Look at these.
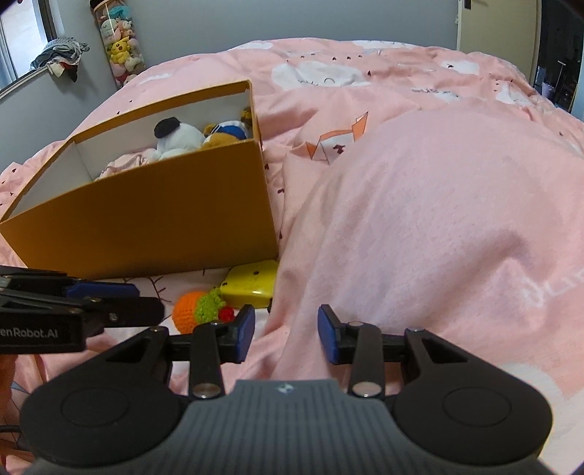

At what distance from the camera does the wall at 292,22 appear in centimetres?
138.2 centimetres
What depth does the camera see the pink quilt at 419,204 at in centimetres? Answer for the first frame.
13.4 centimetres
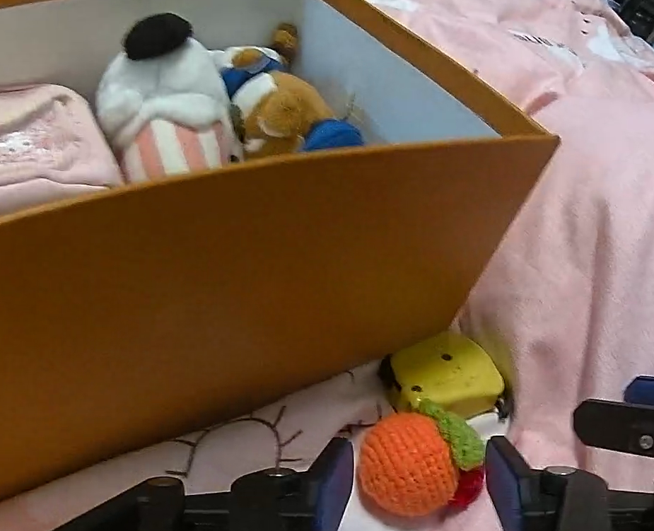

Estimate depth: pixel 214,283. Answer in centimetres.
14.4 centimetres
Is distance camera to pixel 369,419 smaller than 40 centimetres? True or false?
true
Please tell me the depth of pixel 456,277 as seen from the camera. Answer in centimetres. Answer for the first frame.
10.6 centimetres
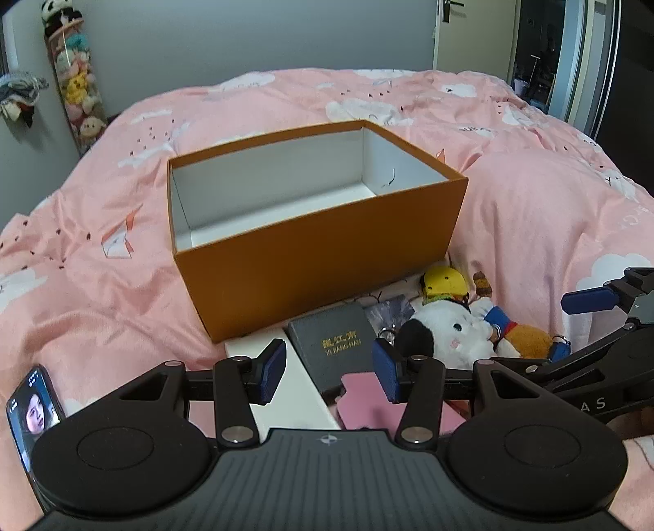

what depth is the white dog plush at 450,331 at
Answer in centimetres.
21.5 centimetres
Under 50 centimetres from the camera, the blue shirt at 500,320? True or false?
true
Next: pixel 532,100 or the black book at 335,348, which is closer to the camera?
the black book at 335,348
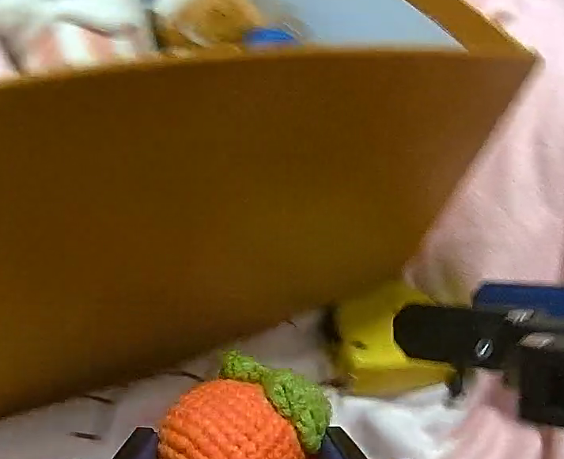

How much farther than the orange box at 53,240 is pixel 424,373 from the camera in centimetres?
10.9 centimetres
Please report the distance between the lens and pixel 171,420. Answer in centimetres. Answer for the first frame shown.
4.3 centimetres
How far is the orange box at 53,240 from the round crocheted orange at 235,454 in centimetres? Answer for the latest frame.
6.1 centimetres
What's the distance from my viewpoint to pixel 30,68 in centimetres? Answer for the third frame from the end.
24.9 centimetres
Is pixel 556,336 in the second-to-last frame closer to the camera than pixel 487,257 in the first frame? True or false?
false
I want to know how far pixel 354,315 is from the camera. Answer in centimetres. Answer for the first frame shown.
13.9 centimetres
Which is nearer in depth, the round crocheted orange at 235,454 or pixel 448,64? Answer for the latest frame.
the round crocheted orange at 235,454
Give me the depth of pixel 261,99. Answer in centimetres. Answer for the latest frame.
12.5 centimetres
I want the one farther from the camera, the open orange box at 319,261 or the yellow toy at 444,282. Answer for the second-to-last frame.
the yellow toy
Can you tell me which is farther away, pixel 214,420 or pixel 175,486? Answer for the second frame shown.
pixel 214,420
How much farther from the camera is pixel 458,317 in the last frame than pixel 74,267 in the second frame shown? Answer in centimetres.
5.7 centimetres
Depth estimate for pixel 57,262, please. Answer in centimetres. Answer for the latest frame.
12.3 centimetres
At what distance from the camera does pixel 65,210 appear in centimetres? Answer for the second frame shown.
10.1 centimetres
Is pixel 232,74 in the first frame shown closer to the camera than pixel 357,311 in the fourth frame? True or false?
false
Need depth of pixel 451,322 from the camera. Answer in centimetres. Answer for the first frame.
10.3 centimetres
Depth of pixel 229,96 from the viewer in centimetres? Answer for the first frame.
32.2 centimetres
